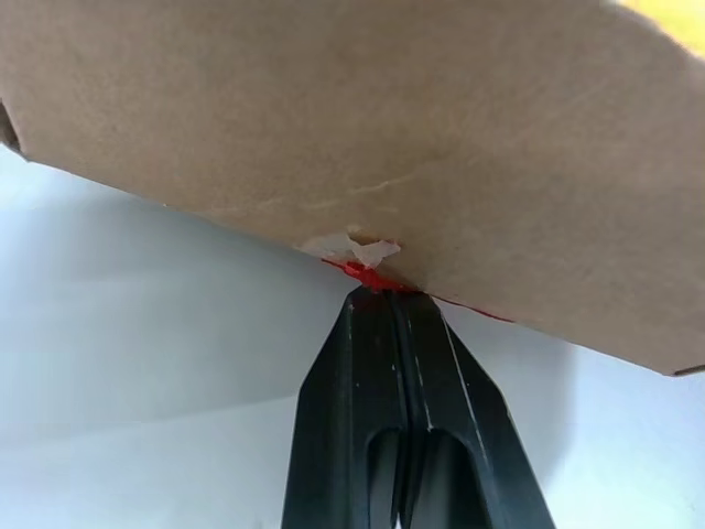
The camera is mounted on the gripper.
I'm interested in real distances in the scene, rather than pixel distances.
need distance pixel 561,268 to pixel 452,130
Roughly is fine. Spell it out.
Twenty-eight millimetres.
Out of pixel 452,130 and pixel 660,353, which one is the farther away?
Pixel 660,353.
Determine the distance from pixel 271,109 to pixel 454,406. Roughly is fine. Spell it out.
Forty-seven millimetres.
